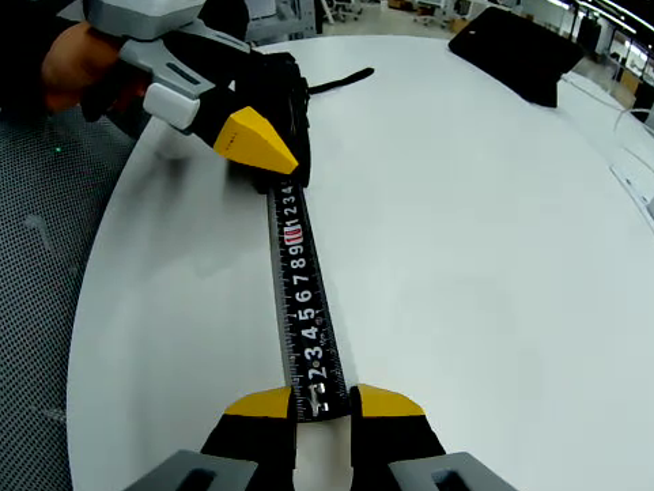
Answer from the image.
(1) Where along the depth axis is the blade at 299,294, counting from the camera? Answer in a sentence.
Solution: The blade at 299,294 appears at a camera distance of 138 millimeters.
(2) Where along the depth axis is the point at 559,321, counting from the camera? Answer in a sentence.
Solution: The point at 559,321 appears at a camera distance of 132 millimeters.
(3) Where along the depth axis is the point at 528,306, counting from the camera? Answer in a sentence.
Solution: The point at 528,306 appears at a camera distance of 140 millimeters.
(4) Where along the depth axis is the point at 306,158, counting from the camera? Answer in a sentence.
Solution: The point at 306,158 appears at a camera distance of 192 millimeters.
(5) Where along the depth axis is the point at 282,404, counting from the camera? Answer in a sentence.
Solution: The point at 282,404 appears at a camera distance of 87 millimeters.
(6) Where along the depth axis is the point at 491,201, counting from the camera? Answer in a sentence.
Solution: The point at 491,201 appears at a camera distance of 184 millimeters.
